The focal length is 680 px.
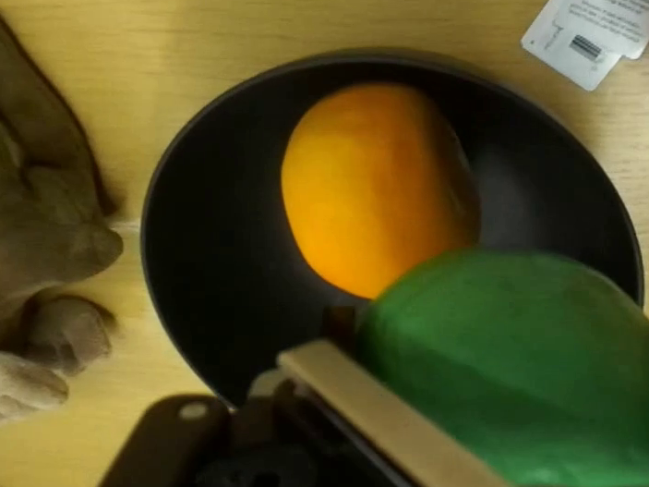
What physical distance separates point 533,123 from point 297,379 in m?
0.12

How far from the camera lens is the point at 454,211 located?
0.667 feet

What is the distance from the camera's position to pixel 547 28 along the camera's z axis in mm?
230

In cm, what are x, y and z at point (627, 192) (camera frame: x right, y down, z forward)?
(11.9, -2.0, 25.8)

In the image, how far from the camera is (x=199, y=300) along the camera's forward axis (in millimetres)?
272

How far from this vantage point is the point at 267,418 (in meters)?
0.12

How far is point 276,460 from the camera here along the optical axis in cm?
11.1

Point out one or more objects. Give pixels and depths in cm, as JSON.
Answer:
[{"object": "green apple", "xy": [530, 378], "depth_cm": 11.9}]

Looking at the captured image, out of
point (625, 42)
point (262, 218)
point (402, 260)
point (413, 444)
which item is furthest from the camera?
point (262, 218)

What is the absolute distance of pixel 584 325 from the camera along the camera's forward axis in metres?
0.12

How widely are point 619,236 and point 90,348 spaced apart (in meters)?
0.26

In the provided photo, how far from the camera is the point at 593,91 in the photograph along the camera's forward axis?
0.787 ft

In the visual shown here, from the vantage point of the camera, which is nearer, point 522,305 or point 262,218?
point 522,305

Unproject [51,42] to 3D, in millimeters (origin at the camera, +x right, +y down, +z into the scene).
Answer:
(-110, -81, 286)

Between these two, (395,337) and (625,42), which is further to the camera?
(625,42)

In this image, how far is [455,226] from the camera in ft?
0.67

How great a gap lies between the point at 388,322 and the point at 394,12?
0.479ft

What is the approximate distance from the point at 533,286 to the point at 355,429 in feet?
0.18
